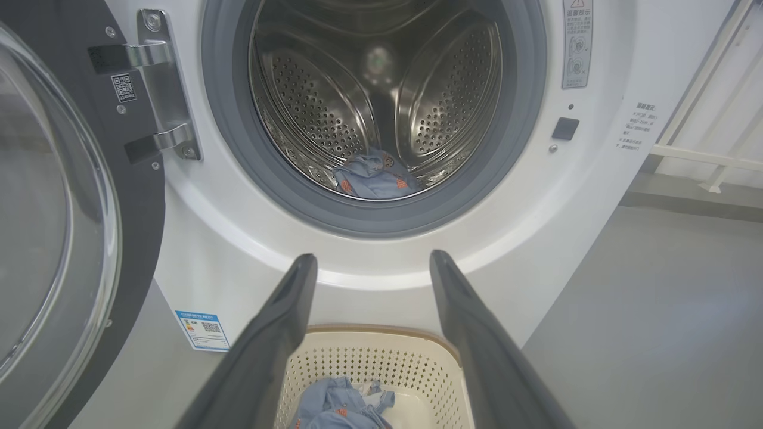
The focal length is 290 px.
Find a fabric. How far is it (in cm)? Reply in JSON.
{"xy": [335, 409], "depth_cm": 43.2}
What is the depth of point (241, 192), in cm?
34.6
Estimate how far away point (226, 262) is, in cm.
38.2
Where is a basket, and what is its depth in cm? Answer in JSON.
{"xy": [403, 358], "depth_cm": 47.1}
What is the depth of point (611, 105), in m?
0.275
